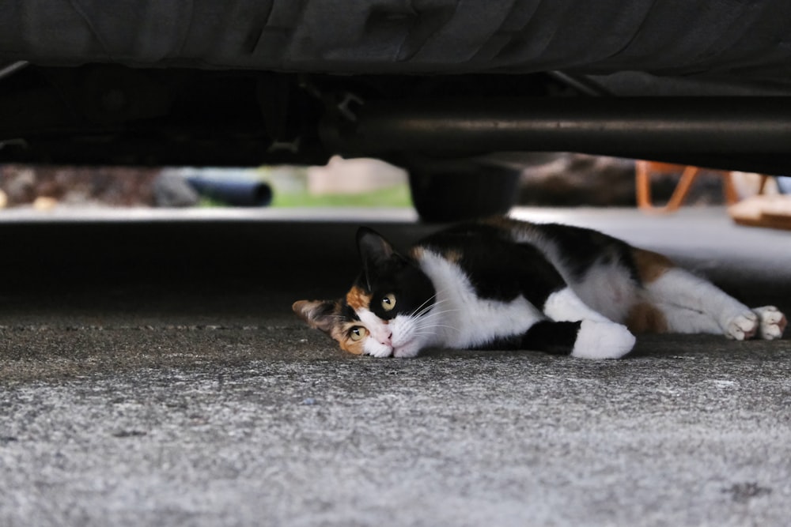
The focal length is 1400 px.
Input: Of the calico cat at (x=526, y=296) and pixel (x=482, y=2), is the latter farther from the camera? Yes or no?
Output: no
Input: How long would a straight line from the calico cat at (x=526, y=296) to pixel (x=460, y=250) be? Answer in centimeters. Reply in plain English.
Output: It comes to 10 centimeters.
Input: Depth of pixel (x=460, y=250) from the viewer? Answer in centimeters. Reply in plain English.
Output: It's about 155 centimeters away.
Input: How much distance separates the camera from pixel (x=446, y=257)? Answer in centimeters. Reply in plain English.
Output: 155 centimeters or so.
